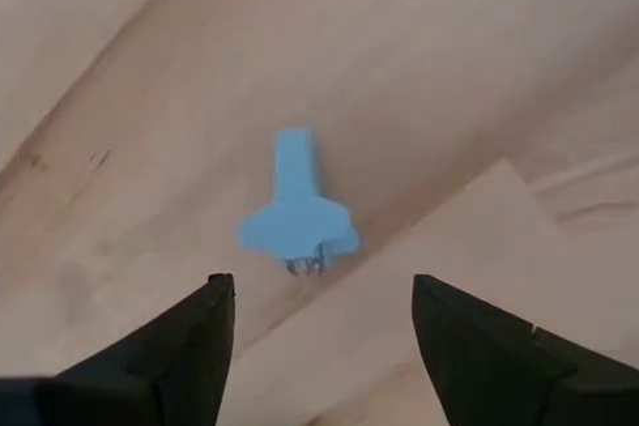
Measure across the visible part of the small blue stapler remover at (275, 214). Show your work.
Physical span ~ 3.0 cm
Edge pixels: (238, 233), (320, 192)
Span in pixels = sqrt((320 - 238)**2 + (233 - 192)**2) = 92 px
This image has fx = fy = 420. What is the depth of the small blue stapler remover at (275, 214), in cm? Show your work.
Depth = focal length * physical span / span in pixels = 420 * 3.0 / 92 = 13.7 cm
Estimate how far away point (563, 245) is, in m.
0.165
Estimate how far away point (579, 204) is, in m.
0.160
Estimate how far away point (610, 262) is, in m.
0.164
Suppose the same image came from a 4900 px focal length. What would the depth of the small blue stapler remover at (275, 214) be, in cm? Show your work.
Depth = focal length * physical span / span in pixels = 4900 * 3.0 / 92 = 159.8 cm
